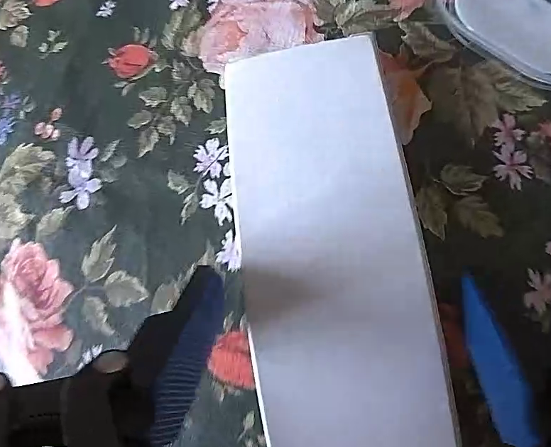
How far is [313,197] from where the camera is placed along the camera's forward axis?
4.72 inches

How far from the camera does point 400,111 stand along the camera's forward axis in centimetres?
13.7

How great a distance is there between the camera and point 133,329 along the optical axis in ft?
0.458

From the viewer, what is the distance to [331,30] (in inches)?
5.89

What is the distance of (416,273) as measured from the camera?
0.108 m

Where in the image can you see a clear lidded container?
(534, 3)

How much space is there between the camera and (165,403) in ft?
0.265

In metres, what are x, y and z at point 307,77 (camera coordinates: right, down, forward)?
(0.009, -0.044, 0.127)

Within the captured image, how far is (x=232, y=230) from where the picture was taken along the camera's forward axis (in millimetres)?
140

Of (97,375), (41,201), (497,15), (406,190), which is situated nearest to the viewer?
(97,375)

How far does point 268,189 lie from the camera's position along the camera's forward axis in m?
0.125

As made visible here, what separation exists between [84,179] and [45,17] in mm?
104

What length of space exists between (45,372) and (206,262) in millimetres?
80

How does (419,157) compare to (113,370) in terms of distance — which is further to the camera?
(419,157)

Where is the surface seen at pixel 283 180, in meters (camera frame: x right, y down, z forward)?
(0.002, -0.012, 0.124)

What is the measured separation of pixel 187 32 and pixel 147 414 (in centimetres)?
14.3

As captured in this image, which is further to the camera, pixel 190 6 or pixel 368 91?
pixel 190 6

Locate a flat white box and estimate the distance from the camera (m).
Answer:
(342, 287), 0.113 m

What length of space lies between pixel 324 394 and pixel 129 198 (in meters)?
0.093
